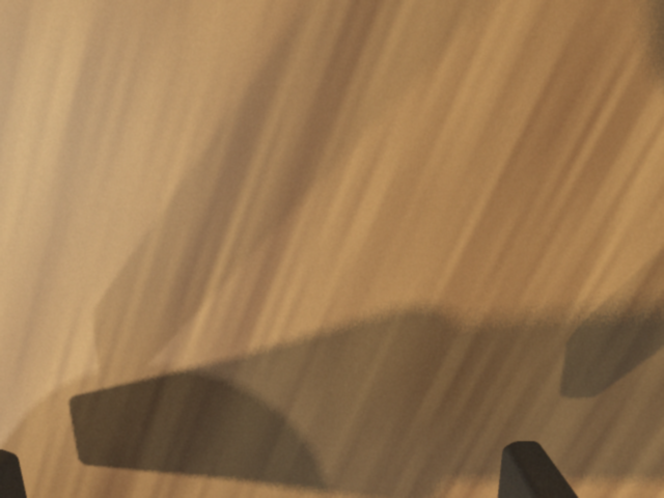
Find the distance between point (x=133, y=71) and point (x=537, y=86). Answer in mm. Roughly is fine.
57 millimeters.
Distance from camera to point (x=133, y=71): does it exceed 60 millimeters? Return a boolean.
True
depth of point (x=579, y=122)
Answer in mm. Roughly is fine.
84 millimeters.
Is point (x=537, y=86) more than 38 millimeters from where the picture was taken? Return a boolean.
True
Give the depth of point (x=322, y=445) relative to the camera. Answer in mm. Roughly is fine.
102 millimeters.
